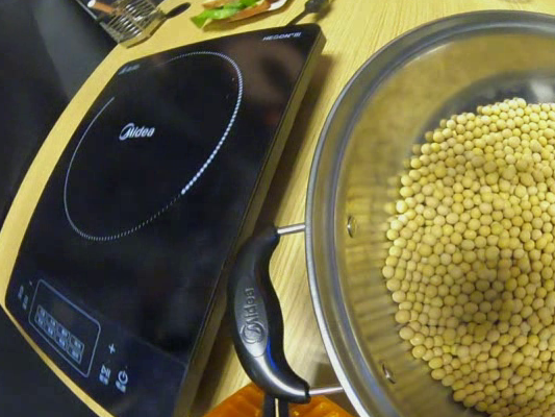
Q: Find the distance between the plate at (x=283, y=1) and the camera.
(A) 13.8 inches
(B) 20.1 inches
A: A
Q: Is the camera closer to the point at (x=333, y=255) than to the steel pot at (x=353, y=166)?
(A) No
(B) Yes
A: B
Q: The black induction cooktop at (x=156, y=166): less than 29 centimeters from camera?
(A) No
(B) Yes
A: B
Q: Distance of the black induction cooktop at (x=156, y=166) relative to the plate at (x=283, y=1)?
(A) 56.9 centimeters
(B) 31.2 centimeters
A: B
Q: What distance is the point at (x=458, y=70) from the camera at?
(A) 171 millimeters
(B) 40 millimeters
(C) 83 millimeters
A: A
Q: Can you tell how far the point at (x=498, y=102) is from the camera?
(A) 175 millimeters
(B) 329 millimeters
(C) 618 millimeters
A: A
